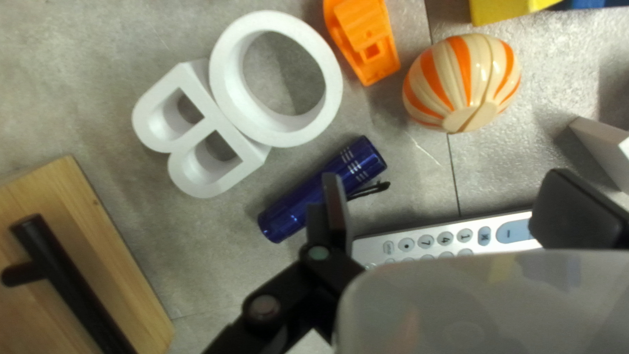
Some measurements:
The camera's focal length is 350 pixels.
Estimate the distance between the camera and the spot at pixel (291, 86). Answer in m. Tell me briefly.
About 0.209 m from the camera.
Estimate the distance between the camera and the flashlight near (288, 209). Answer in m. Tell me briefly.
About 0.215 m from the camera.
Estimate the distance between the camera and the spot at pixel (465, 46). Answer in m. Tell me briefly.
About 0.157 m from the camera.
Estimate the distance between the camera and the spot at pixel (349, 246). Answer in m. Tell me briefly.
About 0.114 m from the camera.
